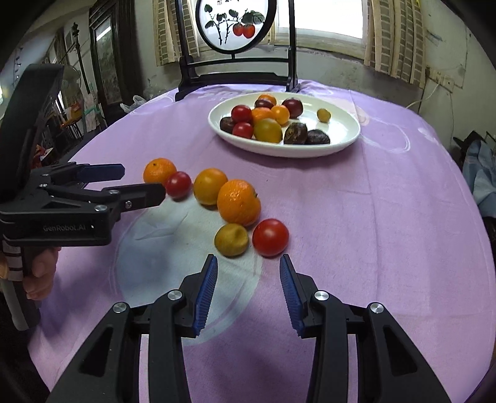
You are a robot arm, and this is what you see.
[request] To get the small red tomato at x=178, y=185 over to the plate at x=341, y=129, would it have to go right or left in the image?
Options: left | right
[reply] right
[request] Given that the olive-yellow fruit at x=231, y=238 won't move, must the plate at x=341, y=129 go left or right to reach it?
Options: left | right
[reply] left
[request] Is the width of the olive-yellow fruit at x=231, y=238 too great for fingers that open to 10 millimetres?
Options: Yes | No
[reply] Yes
[request] Would you say the olive-yellow fruit at x=231, y=238 is closer to the viewer than the plate at x=341, y=129, or farther from the viewer?
Options: closer | farther
[reply] closer
